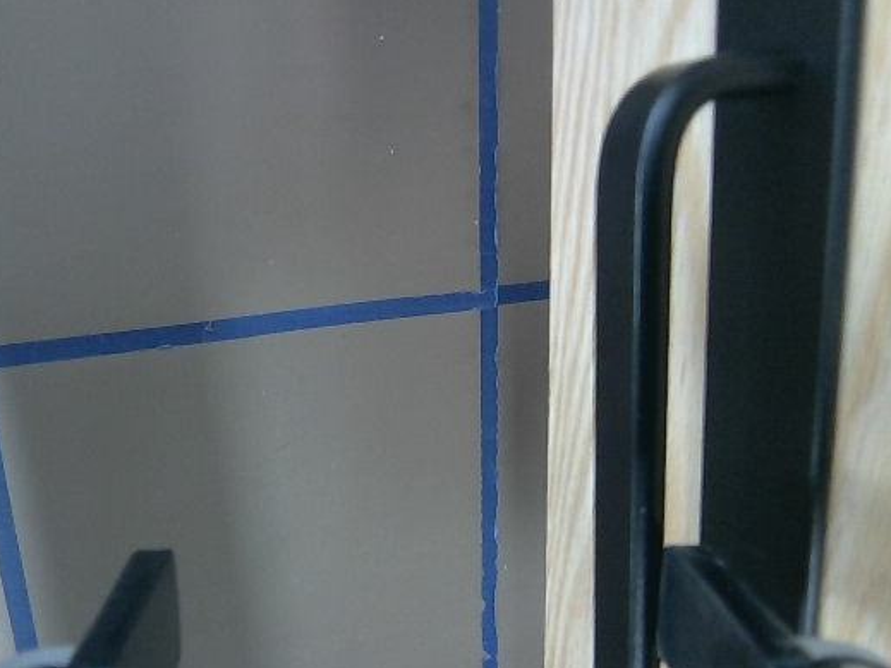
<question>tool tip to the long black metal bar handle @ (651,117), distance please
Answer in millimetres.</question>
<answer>92 mm</answer>
